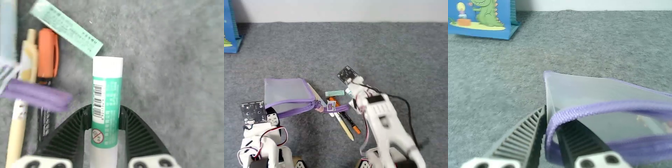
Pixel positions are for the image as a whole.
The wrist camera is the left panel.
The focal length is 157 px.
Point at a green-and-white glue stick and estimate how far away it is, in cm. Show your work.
Pixel: (107, 81)
Edges: (92, 112), (119, 112)
Apparent size = 119 - 92 = 27 px
Physical size ≈ 2.0 cm
Depth = focal length × physical size / apparent size = 157 × 2.0 / 27 = 11.6 cm
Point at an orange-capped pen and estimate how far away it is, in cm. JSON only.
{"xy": [48, 57], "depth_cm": 13.5}
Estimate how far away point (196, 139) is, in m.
0.18
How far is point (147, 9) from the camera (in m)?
0.16
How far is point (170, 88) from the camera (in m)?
0.17
